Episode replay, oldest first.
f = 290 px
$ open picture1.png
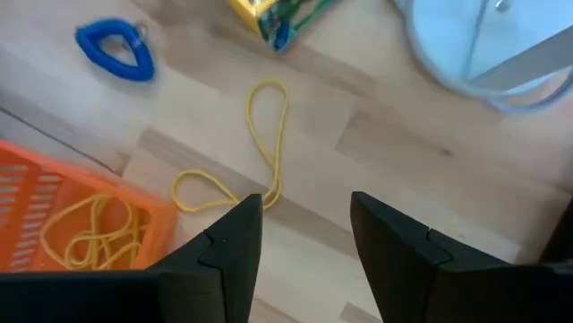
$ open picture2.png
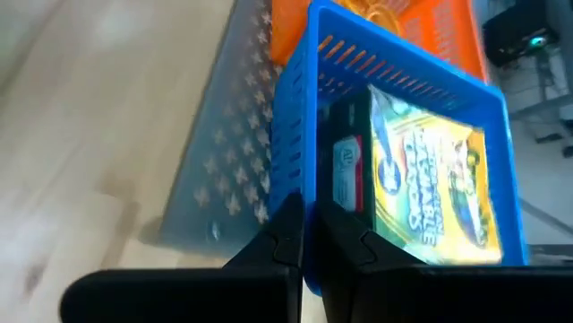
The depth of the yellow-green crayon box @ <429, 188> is 5.4 in.
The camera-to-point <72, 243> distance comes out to 8.4 in.
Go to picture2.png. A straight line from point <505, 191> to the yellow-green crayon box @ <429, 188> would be 2.7 in long.
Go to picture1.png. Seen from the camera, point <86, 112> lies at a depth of 8.5 in.
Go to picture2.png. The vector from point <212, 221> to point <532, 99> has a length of 123.9 in.
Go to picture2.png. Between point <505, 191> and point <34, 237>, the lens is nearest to point <505, 191>.
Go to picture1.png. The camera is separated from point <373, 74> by 7.8 in.
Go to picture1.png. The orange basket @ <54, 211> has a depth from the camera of 8.3 in.
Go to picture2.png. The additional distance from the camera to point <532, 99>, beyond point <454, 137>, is 91.0 in.
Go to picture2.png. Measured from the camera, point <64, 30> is 9.5 in away.
